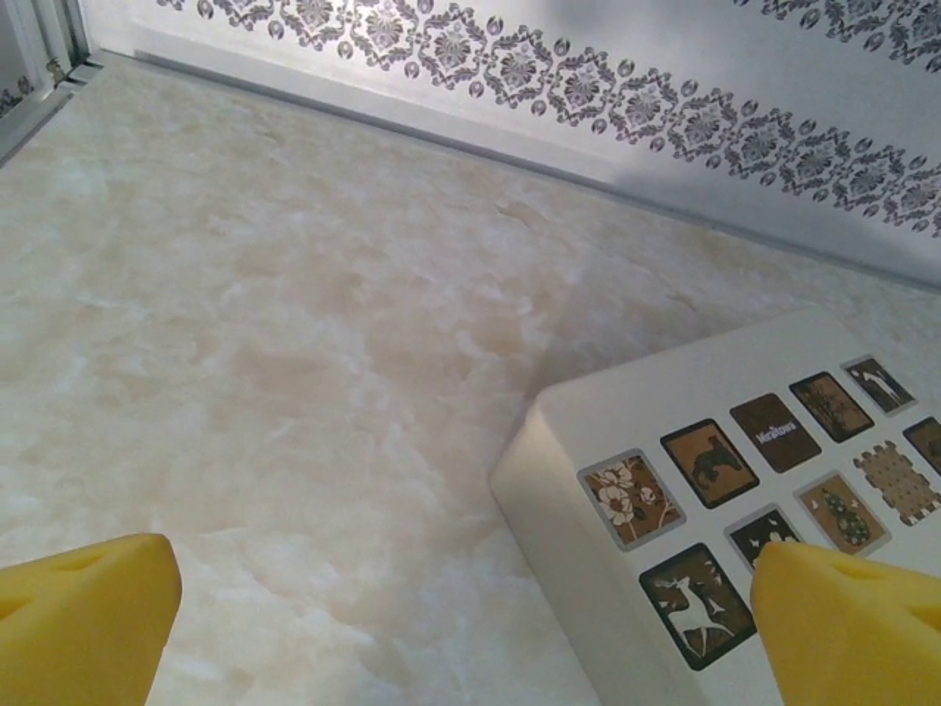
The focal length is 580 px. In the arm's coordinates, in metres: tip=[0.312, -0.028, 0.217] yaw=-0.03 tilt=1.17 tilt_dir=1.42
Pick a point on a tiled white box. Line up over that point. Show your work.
Tiled white box: pixel (582, 422)
Spot straight below the gripper: below the image
Error right in the image ≈ 0.090 m
Error up in the image ≈ 0.119 m
Image right, in the arm's axes = (cos(yaw), sin(yaw)) = (cos(-0.03), sin(-0.03)) = (1.000, -0.030)
Image up, in the arm's axes = (-sin(yaw), cos(yaw)) = (0.030, 1.000)
Move = error right × image right + error up × image up = 0.090 × (1.000, -0.030) + 0.119 × (0.030, 1.000) = (0.094, 0.116) m
Target = tip + move = (0.312, -0.028) + (0.094, 0.116) = (0.406, 0.088) m
Distance to move = √(0.094² + 0.116²) = 0.149 m
Lined up to begin with (within 0.02 m)? 0.149 ≥ 0.02, so no
